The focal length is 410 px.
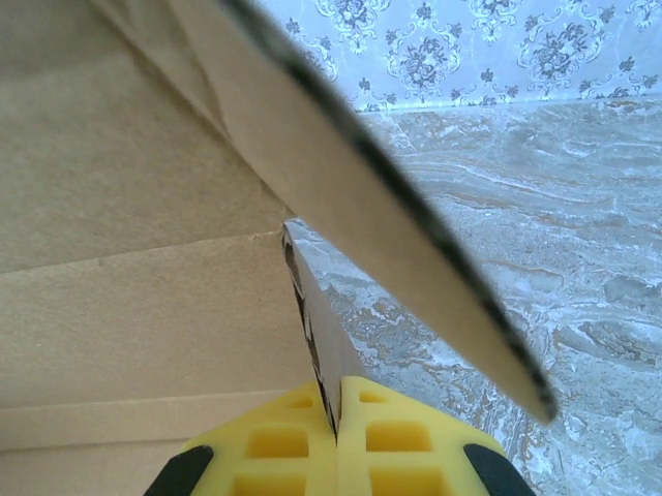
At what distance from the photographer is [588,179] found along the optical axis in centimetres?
31.0

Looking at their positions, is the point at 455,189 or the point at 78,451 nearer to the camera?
the point at 78,451

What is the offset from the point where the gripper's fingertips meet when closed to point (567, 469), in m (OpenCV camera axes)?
(0.122, 0.081, 0.117)

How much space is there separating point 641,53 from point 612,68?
21 mm

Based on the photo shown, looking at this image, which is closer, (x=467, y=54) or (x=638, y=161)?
(x=638, y=161)

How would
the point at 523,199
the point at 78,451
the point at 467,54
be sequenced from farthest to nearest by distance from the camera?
the point at 467,54 → the point at 523,199 → the point at 78,451

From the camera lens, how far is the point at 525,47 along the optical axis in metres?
0.348

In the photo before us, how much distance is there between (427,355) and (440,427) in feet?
0.644

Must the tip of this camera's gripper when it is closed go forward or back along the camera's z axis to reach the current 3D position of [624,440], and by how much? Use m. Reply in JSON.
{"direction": "forward", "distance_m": 0.119}

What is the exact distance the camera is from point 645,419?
0.216 metres

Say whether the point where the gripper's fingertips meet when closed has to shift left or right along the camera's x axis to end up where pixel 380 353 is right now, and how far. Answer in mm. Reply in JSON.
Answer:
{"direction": "right", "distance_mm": 30}

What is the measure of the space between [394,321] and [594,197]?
0.586ft

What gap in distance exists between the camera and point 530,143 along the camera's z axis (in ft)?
1.117

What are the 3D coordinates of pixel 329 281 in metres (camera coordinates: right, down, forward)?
(-0.002, 0.025, 0.300)

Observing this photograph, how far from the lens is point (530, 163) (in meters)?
0.329

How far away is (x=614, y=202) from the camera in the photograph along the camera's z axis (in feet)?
0.965

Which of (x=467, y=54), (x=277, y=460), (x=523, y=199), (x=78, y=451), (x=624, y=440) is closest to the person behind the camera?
(x=277, y=460)

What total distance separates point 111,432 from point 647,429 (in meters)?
0.298

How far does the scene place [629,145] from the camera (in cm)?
32.1

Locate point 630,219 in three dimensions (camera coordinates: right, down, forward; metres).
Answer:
(0.212, -0.021, 0.284)

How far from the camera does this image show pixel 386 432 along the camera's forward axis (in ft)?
0.236

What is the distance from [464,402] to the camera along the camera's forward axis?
23.7 cm

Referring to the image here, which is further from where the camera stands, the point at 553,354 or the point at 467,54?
the point at 467,54

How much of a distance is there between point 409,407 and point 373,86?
0.379 meters

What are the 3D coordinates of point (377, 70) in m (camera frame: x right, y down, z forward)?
(0.043, -0.171, 0.387)

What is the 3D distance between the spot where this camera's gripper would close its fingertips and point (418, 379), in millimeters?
171

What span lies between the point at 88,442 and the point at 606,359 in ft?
1.026
